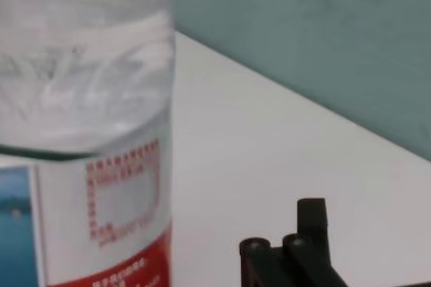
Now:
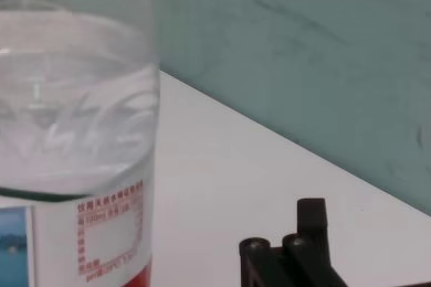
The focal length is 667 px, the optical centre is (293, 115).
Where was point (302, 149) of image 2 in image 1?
[332, 114]
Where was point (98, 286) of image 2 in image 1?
[112, 252]
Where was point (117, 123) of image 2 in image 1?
[127, 75]
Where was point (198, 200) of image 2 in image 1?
[225, 166]
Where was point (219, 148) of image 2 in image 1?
[247, 114]
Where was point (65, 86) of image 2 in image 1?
[68, 34]
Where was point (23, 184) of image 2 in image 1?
[26, 142]
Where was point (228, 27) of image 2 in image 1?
out of view
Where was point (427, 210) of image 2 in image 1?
out of view
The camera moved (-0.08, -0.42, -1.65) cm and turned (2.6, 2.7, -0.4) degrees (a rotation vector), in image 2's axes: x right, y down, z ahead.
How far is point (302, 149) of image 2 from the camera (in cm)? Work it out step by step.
Same point in image 1: (332, 114)
Lens distortion: small
Corrected for the turn = (332, 114) rotated by (-2.6, -2.7, 0.4) degrees = (300, 144)
Parallax in y = 144 - 149 = -5 px, too small to triangulate
Depth by eye ≈ 53.1 cm
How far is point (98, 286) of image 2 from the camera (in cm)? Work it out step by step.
Same point in image 1: (112, 252)
Lens distortion: small
Corrected for the turn = (112, 252) rotated by (-2.6, -2.7, 0.4) degrees = (75, 285)
Parallax in x = 75 - 98 = -23 px
Pixels from centre = 75 - 293 = -218 px
Depth = (focal length · move right - pixels from centre · move ahead) / parallax = (667 · (-0.08) - (-218) · (-1.65)) / (-23) = (-53.36 - 359.7) / (-23) = -413.06 / (-23) = 18.0 cm
